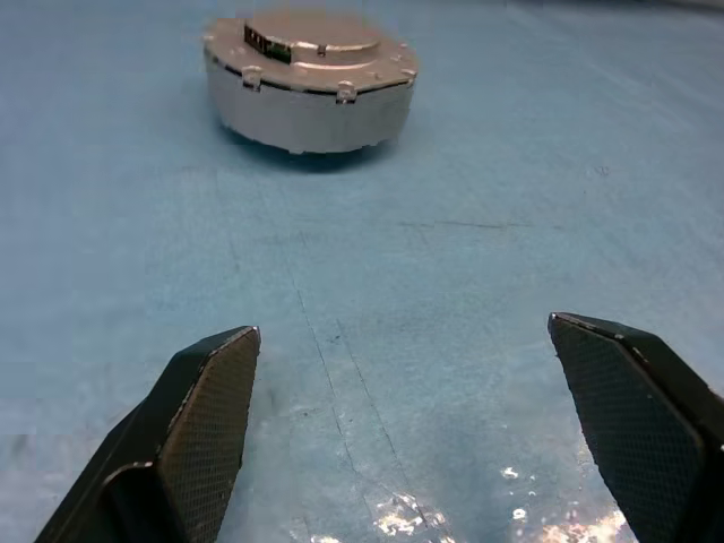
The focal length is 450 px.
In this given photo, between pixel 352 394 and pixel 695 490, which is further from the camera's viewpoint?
pixel 352 394

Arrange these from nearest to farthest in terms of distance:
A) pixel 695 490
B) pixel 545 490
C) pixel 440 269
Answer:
pixel 695 490 → pixel 545 490 → pixel 440 269

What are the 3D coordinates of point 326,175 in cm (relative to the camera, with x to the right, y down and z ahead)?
(-1.6, -4.5, 19.9)

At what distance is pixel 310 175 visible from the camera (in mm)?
197

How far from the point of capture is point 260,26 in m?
0.18

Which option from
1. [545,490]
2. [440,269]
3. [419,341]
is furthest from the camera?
[440,269]

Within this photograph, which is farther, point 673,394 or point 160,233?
point 160,233

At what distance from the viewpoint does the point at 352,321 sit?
14.8 cm

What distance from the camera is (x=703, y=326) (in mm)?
171

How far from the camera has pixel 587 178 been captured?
235 mm

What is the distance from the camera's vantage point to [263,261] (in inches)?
6.28

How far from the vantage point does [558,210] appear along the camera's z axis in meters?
0.21

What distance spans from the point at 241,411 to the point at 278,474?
28 mm

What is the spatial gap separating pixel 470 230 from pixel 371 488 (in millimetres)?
114

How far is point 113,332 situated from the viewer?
0.437 feet

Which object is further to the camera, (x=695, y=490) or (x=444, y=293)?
(x=444, y=293)

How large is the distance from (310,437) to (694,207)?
23.4 centimetres

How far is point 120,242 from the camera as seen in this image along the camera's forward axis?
156 mm

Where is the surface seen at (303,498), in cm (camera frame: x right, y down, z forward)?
(-1.5, 5.6, 11.1)

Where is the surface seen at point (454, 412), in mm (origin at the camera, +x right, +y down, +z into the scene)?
(27, 40, 131)

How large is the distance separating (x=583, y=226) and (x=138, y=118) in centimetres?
21.4

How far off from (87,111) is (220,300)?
13.4 cm

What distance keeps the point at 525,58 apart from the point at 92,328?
357mm
